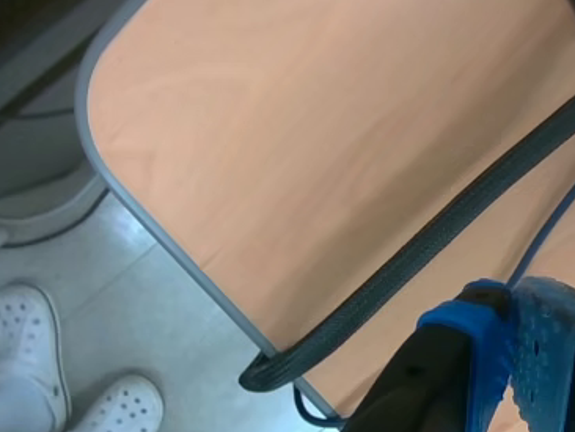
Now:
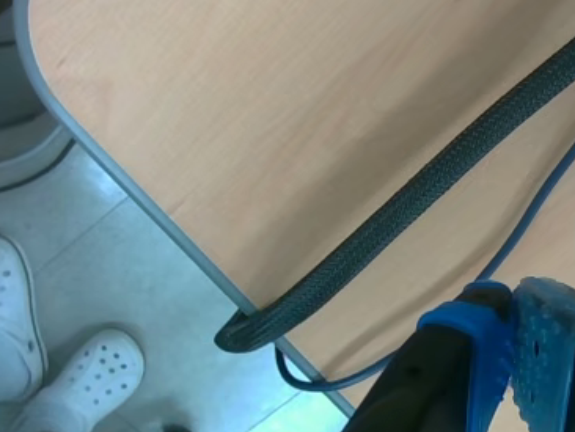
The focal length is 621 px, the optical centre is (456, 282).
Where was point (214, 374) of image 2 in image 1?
[231, 418]
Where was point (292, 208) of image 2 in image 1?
[311, 260]
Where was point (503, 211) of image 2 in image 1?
[500, 261]
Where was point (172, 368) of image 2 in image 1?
[190, 412]
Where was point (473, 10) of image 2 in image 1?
[469, 86]
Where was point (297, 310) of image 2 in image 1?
[314, 352]
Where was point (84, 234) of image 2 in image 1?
[110, 284]
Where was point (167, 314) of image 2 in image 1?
[186, 360]
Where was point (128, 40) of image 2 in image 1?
[170, 117]
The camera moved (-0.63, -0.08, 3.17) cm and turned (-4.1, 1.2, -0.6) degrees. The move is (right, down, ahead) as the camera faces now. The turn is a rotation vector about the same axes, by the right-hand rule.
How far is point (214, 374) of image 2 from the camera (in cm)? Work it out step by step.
Same point in image 1: (231, 418)
Lens distortion: small
Without the rotation = (231, 418) rotated by (4.1, -1.2, 0.6) degrees = (218, 371)
Parallax in x = 218 - 214 = 4 px, too small to triangulate
Depth ≈ 102.4 cm
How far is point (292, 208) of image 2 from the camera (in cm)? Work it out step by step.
Same point in image 1: (311, 260)
Lens distortion: small
Without the rotation = (311, 260) rotated by (4.1, -1.2, 0.6) degrees = (297, 213)
Parallax in x = 297 - 292 = 5 px, too small to triangulate
Depth ≈ 29.3 cm
